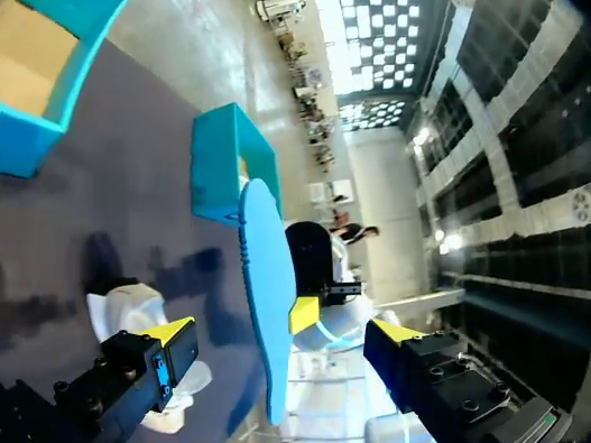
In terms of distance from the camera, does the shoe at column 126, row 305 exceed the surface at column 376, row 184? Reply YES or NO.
NO.
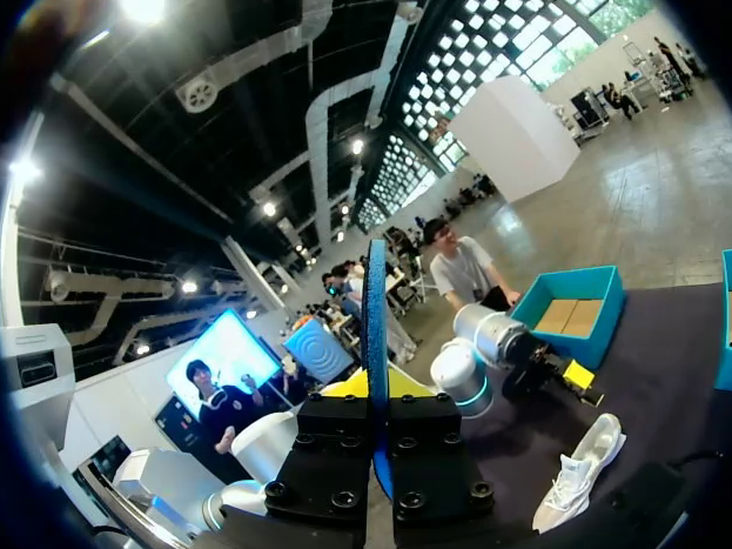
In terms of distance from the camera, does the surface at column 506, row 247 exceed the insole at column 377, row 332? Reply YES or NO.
YES.
